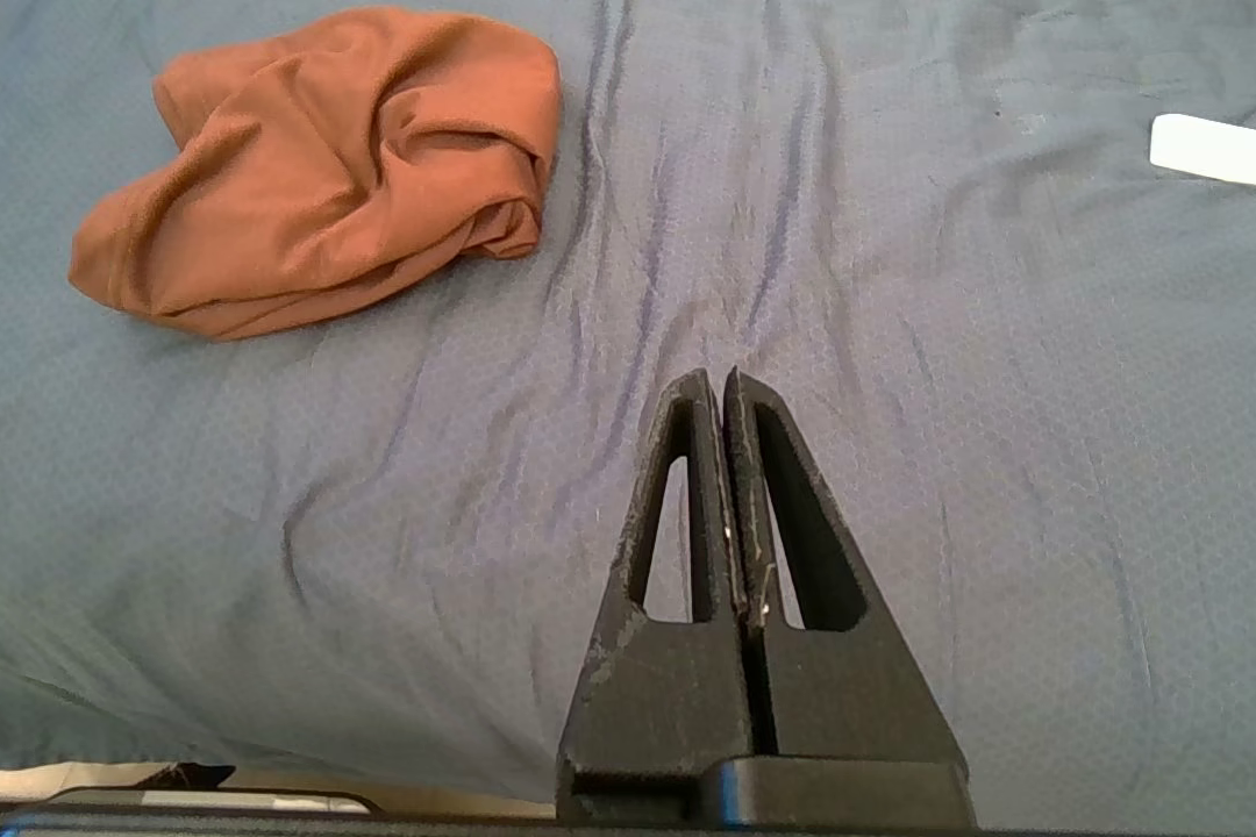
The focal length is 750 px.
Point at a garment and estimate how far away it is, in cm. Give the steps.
Position in the image: (323, 163)
Endpoints: (74, 236), (560, 105)
Span in the image = √((560 - 74)² + (236 - 105)²) = 503 px
Physical span ≈ 28.1 cm
Distance = focal length · physical span / span in the image = 750 · 28.1 / 503 = 41.9 cm
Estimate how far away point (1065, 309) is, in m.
0.396
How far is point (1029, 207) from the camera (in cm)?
44.3
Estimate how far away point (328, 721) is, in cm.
38.1
